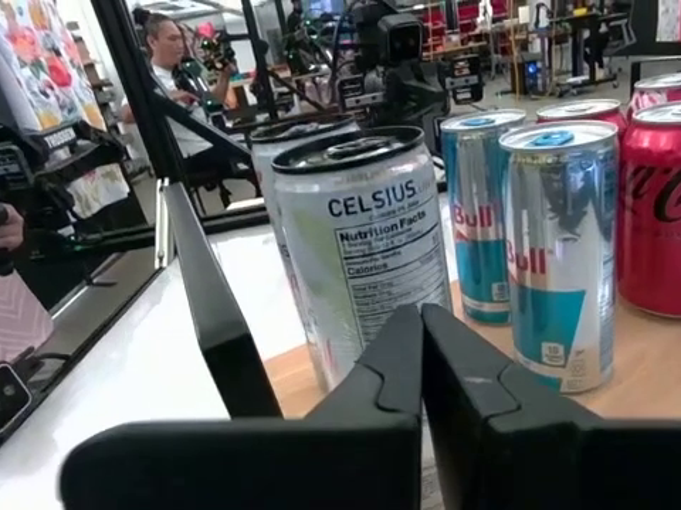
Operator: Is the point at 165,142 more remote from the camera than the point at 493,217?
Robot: Yes.
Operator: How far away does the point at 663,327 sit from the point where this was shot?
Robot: 25.9 cm.
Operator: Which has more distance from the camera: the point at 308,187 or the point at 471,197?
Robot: The point at 471,197.
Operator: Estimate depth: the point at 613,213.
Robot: 20.5 cm.
